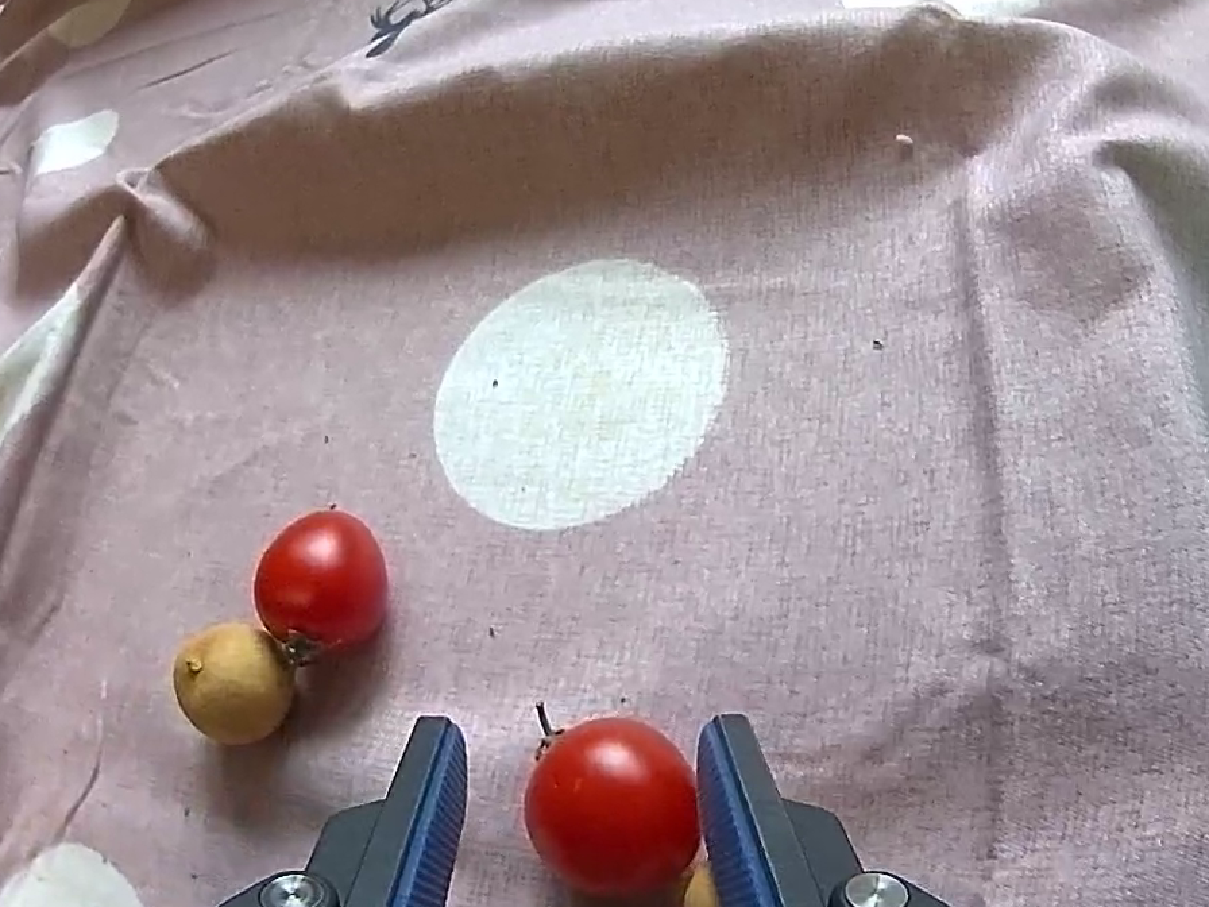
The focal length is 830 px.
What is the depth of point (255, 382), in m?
0.219
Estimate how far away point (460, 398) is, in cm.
19.4
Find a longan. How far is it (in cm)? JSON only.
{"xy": [232, 682], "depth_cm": 15.3}
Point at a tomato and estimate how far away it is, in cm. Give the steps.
Position in the image: (319, 579)
Edge pixels: (305, 515), (335, 652)
Apparent size = √((335 - 305)² + (652 - 515)²) = 140 px
Physical size ≈ 2.9 cm
Distance = focal length × physical size / apparent size = 830 × 2.9 / 140 = 17.2 cm
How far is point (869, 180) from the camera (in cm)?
17.5
